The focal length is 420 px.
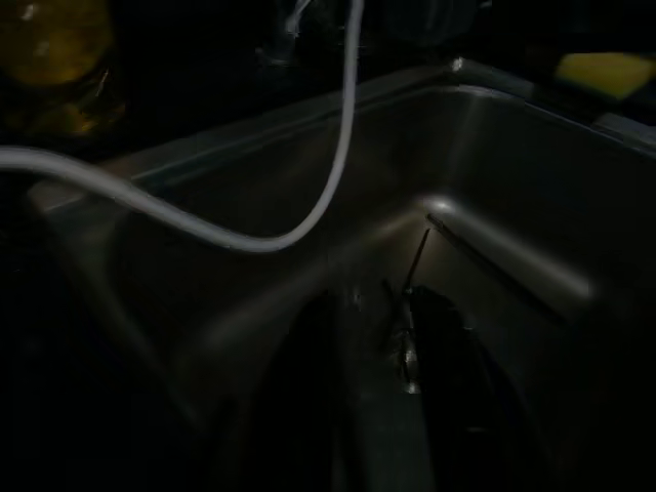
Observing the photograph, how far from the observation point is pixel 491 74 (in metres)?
0.486

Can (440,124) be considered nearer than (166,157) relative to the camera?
No

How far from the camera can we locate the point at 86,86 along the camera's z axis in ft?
0.932

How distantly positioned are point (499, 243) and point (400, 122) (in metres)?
0.214

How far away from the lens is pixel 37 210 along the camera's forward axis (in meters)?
0.233

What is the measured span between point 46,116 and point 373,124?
273mm

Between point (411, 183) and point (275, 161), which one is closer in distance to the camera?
point (275, 161)

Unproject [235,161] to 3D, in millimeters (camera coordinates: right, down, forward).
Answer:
(-73, -65, 320)

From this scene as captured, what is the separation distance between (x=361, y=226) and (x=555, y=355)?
24.9 centimetres

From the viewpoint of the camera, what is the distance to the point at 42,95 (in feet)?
0.869

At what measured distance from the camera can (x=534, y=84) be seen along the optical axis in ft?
1.512

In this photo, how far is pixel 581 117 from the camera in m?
0.428

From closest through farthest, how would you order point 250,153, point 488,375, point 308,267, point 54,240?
1. point 488,375
2. point 54,240
3. point 250,153
4. point 308,267

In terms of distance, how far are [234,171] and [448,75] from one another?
0.296 meters

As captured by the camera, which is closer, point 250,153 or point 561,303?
point 250,153

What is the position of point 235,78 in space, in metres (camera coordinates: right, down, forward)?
(-0.081, -0.144, 0.358)

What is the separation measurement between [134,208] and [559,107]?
427mm

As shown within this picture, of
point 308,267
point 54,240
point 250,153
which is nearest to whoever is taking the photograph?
point 54,240

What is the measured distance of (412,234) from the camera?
52.5 cm

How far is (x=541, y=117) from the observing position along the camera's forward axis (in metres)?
0.448

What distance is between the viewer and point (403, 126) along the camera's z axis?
0.453 metres

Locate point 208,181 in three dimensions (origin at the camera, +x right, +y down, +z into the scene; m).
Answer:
(-0.091, -0.048, 0.312)

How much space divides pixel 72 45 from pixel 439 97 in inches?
13.72
